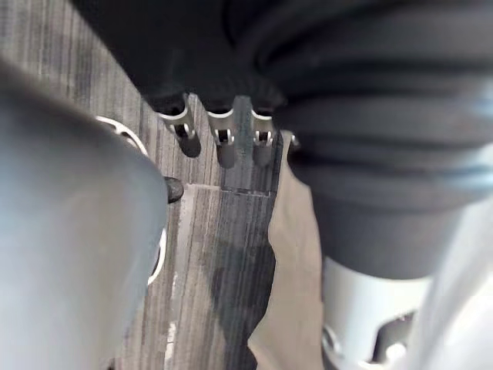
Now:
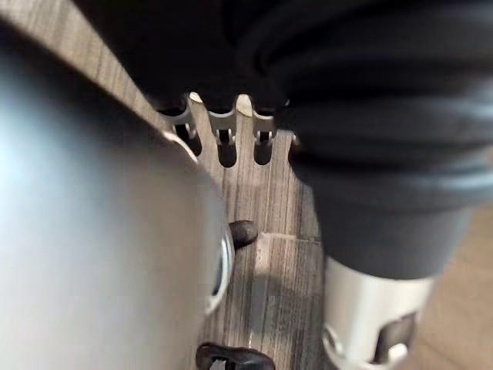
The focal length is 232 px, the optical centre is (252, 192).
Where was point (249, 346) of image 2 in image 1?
[173, 287]
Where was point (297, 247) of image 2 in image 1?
[221, 197]
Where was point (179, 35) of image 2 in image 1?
on the gripper
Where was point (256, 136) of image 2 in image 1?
on the gripper
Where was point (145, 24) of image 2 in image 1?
on the gripper
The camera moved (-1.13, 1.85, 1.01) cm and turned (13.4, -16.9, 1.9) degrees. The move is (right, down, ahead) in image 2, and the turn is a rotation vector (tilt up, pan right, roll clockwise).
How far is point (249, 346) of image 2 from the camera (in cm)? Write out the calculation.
In image 1: (173, 287)
Lens distortion: small
Corrected for the turn = (173, 287) rotated by (-13.4, 16.9, -1.9) degrees = (243, 353)
Disparity in y = 353 − 346 = 7 px, too small to triangulate
Depth by eye ≈ 56.1 cm
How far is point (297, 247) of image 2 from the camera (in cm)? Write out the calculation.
In image 1: (221, 197)
Lens distortion: small
Corrected for the turn = (221, 197) rotated by (-13.4, 16.9, -1.9) degrees = (292, 253)
Disparity in y = 253 − 247 = 6 px, too small to triangulate
Depth by eye ≈ 58.0 cm
